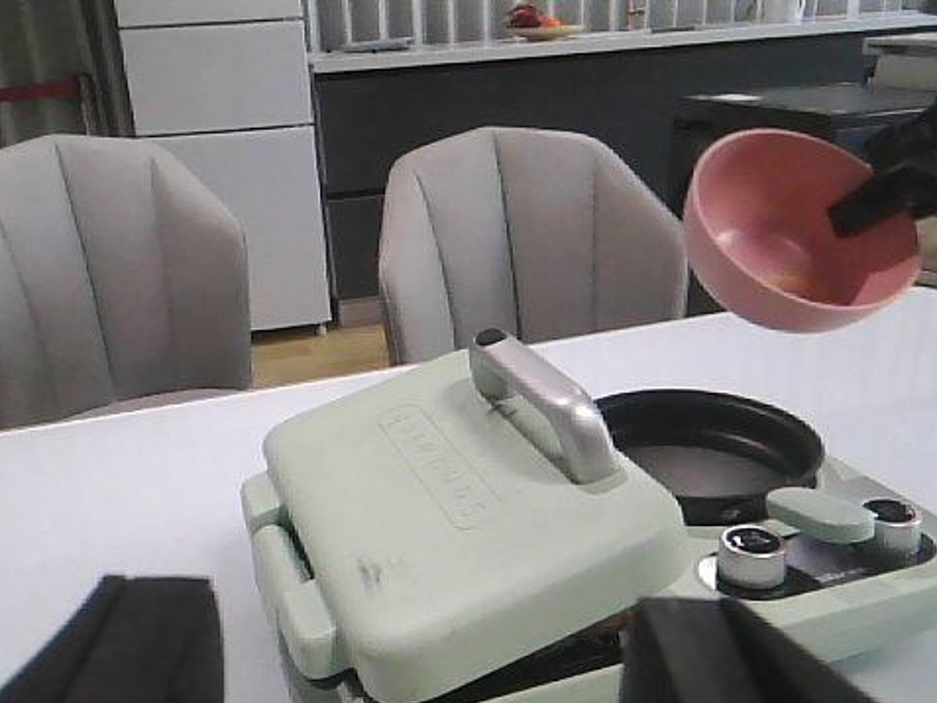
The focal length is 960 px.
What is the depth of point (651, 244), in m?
1.440
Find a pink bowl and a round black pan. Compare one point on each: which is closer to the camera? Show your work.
Pink bowl: pixel (769, 256), depth ~ 56.7 cm
Round black pan: pixel (721, 450), depth ~ 64.7 cm
Depths: 56.7 < 64.7
Answer: pink bowl
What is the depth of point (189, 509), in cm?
73.1
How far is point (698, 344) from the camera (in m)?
1.010
